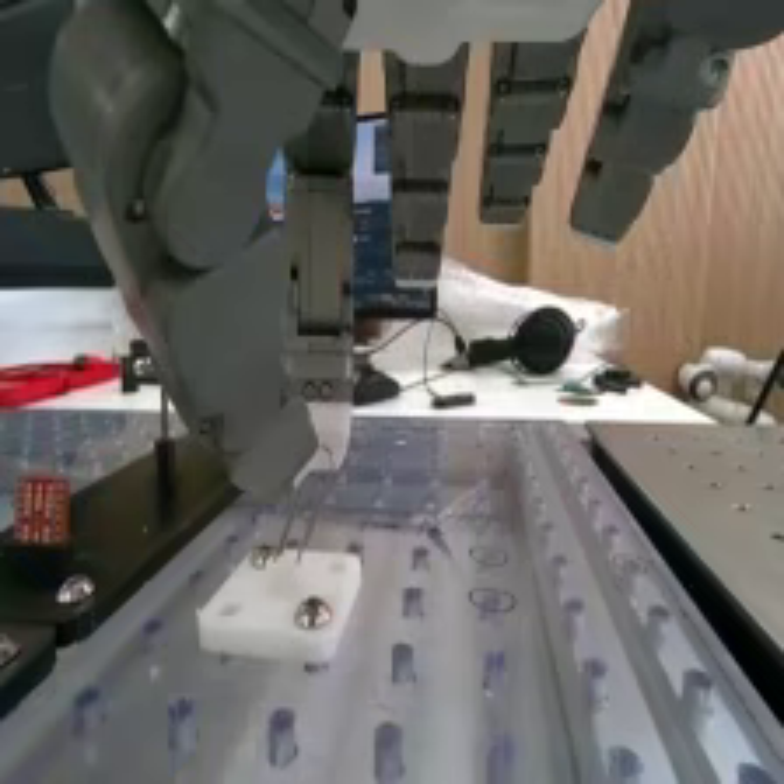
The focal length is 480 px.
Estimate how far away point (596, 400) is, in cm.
71.2
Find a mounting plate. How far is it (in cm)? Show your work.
Location: (281, 607)
Edges: (201, 607), (351, 607)
Size in pixels = 351 − 201 = 150 px
Physical size ≈ 4.3 cm
Depth = focal length × physical size / size in pixels = 480 × 4.3 / 150 = 13.8 cm
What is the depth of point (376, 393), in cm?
72.6
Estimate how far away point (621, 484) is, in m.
0.260
